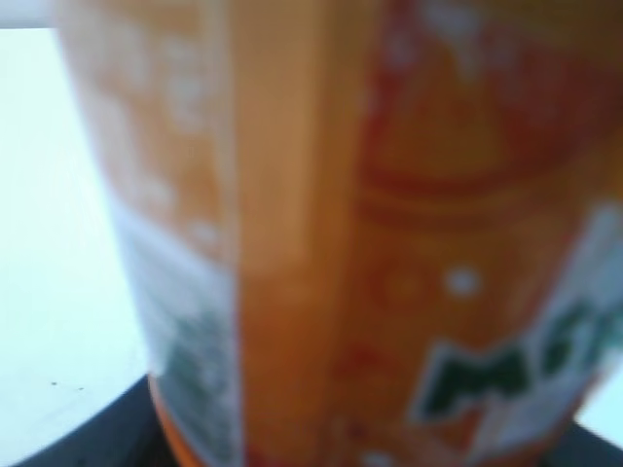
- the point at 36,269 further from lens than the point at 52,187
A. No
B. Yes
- A
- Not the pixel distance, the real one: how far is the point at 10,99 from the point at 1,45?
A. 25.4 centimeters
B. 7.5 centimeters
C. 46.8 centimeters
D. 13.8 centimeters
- D
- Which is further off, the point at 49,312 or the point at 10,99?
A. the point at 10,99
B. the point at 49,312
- A
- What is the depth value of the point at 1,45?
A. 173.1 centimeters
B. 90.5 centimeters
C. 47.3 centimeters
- C
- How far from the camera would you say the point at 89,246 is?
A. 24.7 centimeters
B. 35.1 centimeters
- A
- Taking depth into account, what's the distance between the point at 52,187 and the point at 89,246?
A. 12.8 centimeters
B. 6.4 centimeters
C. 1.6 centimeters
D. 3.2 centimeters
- B
